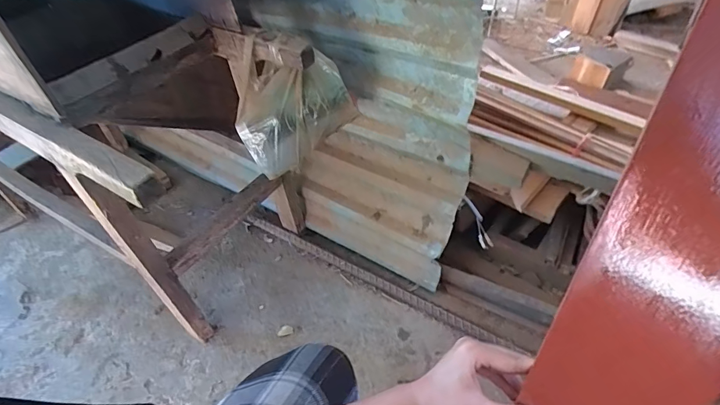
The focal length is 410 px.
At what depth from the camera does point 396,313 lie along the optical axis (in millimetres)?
918

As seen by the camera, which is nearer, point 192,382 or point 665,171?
point 665,171

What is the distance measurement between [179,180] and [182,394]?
756 millimetres

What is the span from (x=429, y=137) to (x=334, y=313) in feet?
1.46

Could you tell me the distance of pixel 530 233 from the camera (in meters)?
0.95

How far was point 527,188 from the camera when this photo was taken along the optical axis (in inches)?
34.40

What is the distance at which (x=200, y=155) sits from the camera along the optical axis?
1.31 metres

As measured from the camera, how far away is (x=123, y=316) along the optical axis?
0.98 metres

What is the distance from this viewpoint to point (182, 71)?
29.00 inches

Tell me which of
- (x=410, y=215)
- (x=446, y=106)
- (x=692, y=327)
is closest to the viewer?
(x=692, y=327)

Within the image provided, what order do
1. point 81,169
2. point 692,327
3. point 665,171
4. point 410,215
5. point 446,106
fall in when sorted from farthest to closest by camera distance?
point 410,215 > point 446,106 > point 81,169 > point 692,327 > point 665,171

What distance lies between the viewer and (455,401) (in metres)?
0.38

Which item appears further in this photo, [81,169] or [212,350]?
[212,350]

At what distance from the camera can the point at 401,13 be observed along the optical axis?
0.67 metres

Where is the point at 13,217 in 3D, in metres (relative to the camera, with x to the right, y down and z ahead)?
(-1.089, 0.047, 1.274)

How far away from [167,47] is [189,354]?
24.88 inches

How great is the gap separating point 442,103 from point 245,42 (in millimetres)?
353

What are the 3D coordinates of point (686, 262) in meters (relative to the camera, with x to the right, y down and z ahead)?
(0.186, 0.034, 0.231)

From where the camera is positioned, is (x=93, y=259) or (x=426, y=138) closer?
(x=426, y=138)

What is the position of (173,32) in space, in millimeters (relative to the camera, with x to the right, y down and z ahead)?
(-313, -283, 677)

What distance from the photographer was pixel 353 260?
1.03 metres

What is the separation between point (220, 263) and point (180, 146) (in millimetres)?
557

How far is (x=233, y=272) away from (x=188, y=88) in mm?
483
